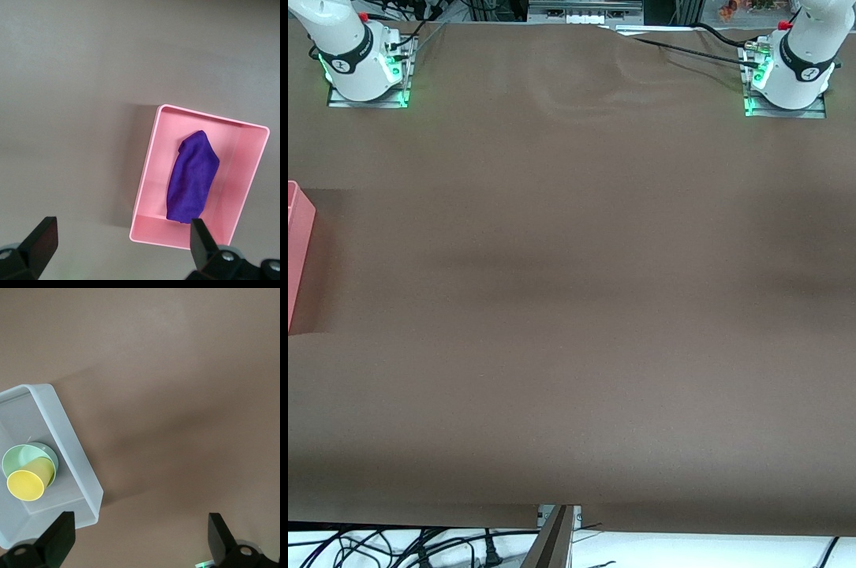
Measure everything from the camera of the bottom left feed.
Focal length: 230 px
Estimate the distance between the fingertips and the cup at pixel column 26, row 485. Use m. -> 0.412 m
